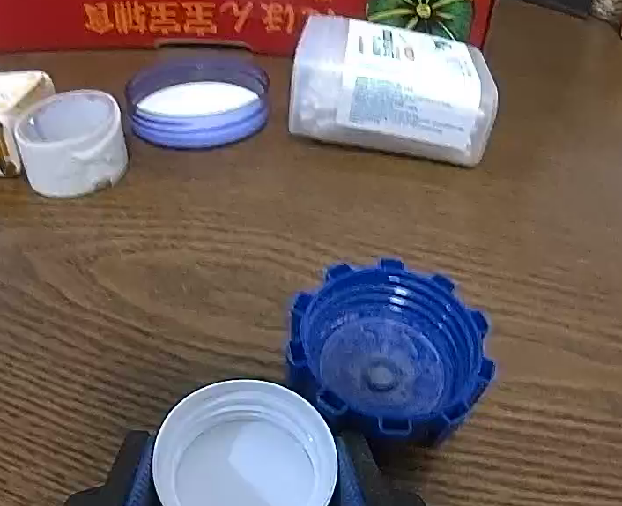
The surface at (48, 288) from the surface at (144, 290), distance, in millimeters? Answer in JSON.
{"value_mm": 33}
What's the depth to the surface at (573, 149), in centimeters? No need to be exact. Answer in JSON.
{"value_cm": 26}
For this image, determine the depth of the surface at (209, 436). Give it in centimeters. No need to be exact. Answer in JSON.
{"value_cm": 11}
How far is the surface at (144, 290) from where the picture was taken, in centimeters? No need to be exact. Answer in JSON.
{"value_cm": 17}
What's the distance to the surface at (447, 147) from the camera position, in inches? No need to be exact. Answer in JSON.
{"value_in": 9}
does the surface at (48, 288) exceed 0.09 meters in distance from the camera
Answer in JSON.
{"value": true}
